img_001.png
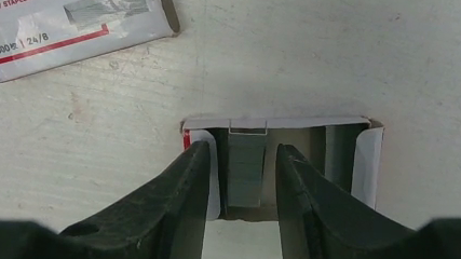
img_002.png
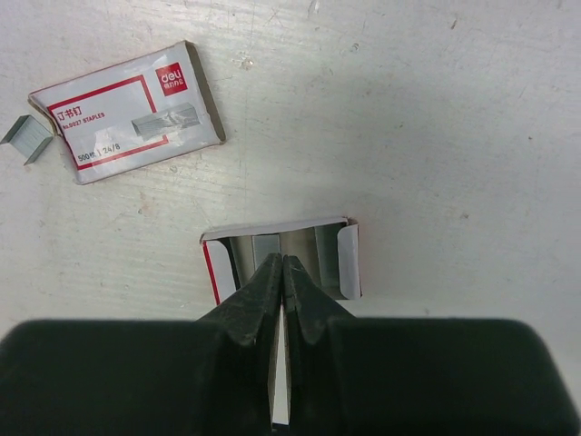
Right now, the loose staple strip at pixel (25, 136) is 4.9 inches from the gripper tips.
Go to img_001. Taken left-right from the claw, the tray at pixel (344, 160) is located 1.4 inches right.
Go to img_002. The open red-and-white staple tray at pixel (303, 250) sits 6.5 inches from the camera.
